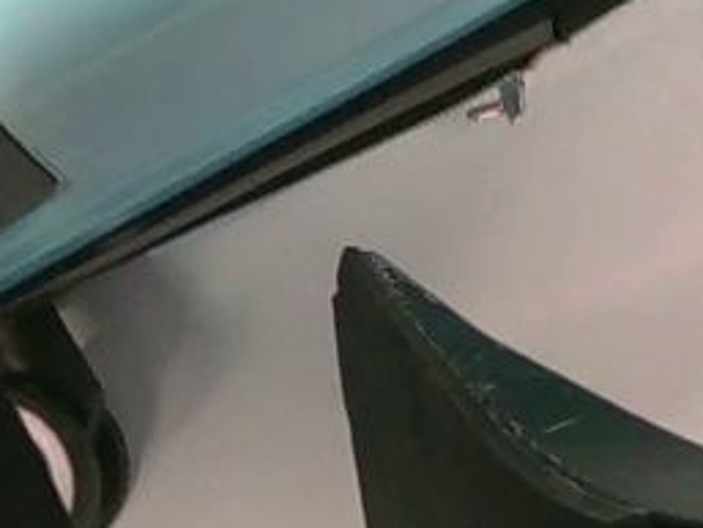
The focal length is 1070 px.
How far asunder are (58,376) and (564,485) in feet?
0.81

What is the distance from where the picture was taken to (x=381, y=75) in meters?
0.22

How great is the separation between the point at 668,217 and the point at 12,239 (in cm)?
22.9

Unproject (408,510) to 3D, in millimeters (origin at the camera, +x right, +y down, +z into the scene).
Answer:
(5, 24, 113)

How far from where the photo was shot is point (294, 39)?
17.5 centimetres

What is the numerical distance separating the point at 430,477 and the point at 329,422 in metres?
0.24

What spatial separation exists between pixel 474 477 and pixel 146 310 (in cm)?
26.5

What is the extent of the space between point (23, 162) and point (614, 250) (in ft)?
0.78

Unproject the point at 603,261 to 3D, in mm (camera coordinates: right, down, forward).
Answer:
(77, -2, 355)

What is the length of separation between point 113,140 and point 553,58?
0.22 m

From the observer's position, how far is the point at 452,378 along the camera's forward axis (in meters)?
0.10

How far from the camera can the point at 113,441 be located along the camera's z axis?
0.32 meters

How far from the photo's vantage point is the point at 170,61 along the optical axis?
15.3cm

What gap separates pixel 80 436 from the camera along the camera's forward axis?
0.30 m

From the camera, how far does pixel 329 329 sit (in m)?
0.35

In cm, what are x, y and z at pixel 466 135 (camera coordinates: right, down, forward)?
(3.6, -4.2, 35.7)

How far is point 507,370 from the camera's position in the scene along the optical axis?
4.12 inches

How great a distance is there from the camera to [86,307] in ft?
1.12
